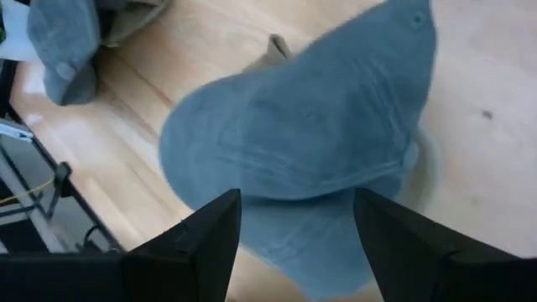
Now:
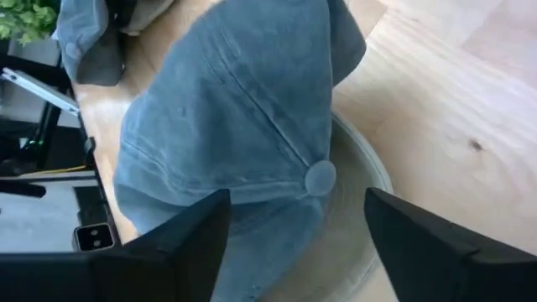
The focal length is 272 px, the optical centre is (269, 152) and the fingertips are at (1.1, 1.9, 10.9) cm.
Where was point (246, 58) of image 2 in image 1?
[387, 74]
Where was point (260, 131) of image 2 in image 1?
[382, 127]
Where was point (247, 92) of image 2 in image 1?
[382, 99]
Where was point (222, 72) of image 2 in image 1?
[368, 86]
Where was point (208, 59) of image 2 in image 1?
[356, 77]
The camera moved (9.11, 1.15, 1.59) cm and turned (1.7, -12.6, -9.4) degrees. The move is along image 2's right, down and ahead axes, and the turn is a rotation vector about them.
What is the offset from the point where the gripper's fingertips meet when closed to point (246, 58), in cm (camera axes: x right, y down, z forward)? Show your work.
Same point in image 1: (387, 74)
Lens distortion: small
With the camera's turn undone = (387, 74) rotated by (-1.7, 12.6, 9.4) degrees = (478, 101)
Parallax in x = 478 - 246 = 232 px
Pixels from centre = 478 - 269 = 209 px
Depth = (focal length × move right - pixels from centre × move ahead) / parallax = (272 × 9.11 - 209 × 1.59) / 232 = (2477.92 - 332.31) / 232 = 2145.61 / 232 = 9.2 cm
Right of the camera = (x - centre x) × depth / focal length = (246 - 269) × 9.2 / 272 = -0.8 cm
Down from the camera = (y - centre y) × depth / focal length = (58 - 152) × 9.2 / 272 = -3.2 cm
From the fingertips = (right, down, depth) - fingertips = (-0.8, -3.2, 9.2) - (1.1, 1.9, 10.9) = (-1.9, -5.1, -1.7) cm
Between the fingers? no
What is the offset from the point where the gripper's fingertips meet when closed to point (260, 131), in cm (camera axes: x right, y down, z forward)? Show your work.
Same point in image 1: (382, 127)
Lens distortion: small
With the camera's turn undone = (382, 127) rotated by (-1.7, 12.6, 9.4) degrees = (462, 159)
Parallax in x = 462 - 260 = 202 px
Pixels from centre = 462 - 269 = 193 px
Depth = (focal length × move right - pixels from centre × move ahead) / parallax = (272 × 9.11 - 193 × 1.59) / 202 = (2477.92 - 306.87) / 202 = 2171.05 / 202 = 10.7 cm
Right of the camera = (x - centre x) × depth / focal length = (260 - 269) × 10.7 / 272 = -0.4 cm
Down from the camera = (y - centre y) × depth / focal length = (131 - 152) × 10.7 / 272 = -0.8 cm
From the fingertips = (right, down, depth) - fingertips = (-0.4, -0.8, 10.7) - (1.1, 1.9, 10.9) = (-1.5, -2.7, -0.2) cm
Between the fingers? no
